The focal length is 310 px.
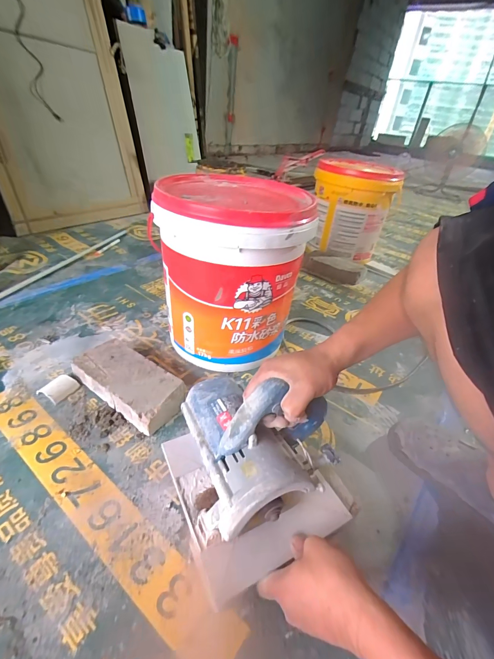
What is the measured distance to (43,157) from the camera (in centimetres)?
112.1

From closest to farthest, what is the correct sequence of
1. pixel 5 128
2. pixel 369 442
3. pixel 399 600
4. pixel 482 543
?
1. pixel 399 600
2. pixel 482 543
3. pixel 369 442
4. pixel 5 128

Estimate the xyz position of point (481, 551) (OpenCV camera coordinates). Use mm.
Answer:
(321, 304, 427)

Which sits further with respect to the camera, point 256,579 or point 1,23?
point 1,23

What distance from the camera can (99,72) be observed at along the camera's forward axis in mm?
1112

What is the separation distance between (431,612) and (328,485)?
17.3 cm

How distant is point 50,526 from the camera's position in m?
0.41

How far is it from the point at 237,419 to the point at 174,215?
0.33 m

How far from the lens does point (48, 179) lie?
3.814 feet

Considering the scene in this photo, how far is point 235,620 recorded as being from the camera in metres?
0.35

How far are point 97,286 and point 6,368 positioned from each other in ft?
1.19

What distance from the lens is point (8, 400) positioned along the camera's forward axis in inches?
21.92

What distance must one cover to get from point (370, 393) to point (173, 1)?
1.70 m

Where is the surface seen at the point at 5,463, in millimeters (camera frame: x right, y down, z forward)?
(-362, 200, 469)

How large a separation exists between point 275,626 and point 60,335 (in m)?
0.67

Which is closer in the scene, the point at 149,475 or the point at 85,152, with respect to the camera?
the point at 149,475

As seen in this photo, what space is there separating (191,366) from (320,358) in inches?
14.91

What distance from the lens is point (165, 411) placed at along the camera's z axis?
538mm

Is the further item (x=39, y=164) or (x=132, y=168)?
(x=132, y=168)

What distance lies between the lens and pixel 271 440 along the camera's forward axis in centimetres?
38.8

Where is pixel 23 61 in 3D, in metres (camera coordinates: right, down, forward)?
(-0.700, -0.839, 0.977)

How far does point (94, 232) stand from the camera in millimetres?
1243

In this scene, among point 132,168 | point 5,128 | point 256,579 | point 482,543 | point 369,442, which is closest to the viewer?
point 256,579
